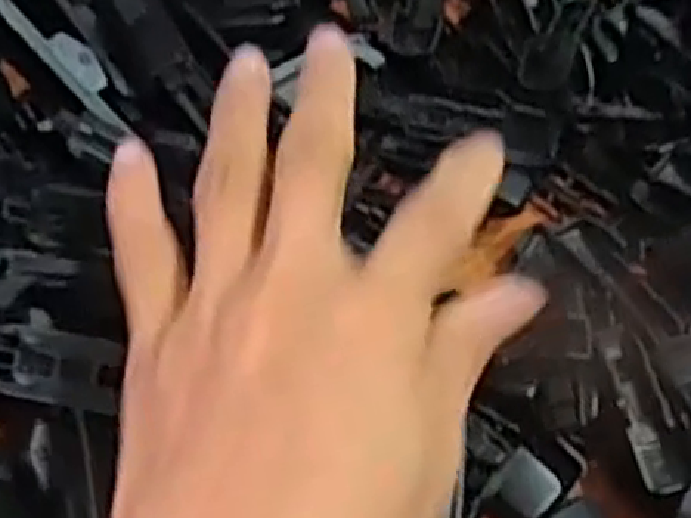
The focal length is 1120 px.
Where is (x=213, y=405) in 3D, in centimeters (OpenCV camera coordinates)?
(-2.7, 3.0, 22.7)

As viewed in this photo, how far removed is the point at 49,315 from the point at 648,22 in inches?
9.12

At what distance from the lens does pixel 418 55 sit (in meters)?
0.397

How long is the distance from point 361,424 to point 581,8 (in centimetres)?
24.3

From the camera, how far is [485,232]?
0.369 metres

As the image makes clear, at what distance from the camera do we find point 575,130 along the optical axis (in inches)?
15.27

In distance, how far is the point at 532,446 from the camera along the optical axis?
0.315m

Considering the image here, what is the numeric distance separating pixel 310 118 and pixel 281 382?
7.4 centimetres

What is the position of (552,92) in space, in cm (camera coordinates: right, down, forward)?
(7.0, -5.6, 37.7)

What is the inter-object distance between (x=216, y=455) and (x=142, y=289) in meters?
0.063

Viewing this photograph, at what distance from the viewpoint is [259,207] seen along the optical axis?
0.866 ft

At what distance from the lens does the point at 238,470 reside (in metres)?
0.215

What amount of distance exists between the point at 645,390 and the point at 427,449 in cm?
11.0

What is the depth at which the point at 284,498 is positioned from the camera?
210 mm

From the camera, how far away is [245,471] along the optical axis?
0.214m

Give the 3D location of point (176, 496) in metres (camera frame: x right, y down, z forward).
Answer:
(-0.033, 0.046, 0.216)

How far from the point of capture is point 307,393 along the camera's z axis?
0.221m
